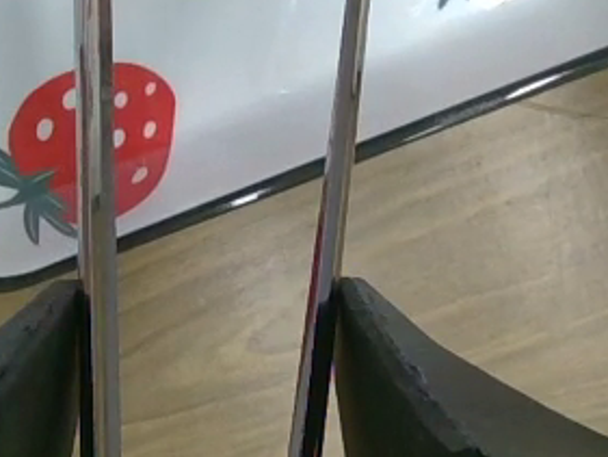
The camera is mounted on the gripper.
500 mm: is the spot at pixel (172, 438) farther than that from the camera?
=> No
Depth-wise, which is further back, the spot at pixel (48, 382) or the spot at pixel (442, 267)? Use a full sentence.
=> From the camera's viewpoint, the farther of the spot at pixel (48, 382) and the spot at pixel (442, 267) is the spot at pixel (442, 267).
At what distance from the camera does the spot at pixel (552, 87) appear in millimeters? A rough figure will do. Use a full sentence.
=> In this image, the depth of the spot at pixel (552, 87) is roughly 245 mm.
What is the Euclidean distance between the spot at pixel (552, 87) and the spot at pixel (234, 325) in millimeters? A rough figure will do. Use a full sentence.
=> The real-world distance between the spot at pixel (552, 87) and the spot at pixel (234, 325) is approximately 118 mm.
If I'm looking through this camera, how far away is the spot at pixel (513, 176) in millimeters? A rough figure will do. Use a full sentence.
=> The range from the camera to the spot at pixel (513, 176) is 269 mm.
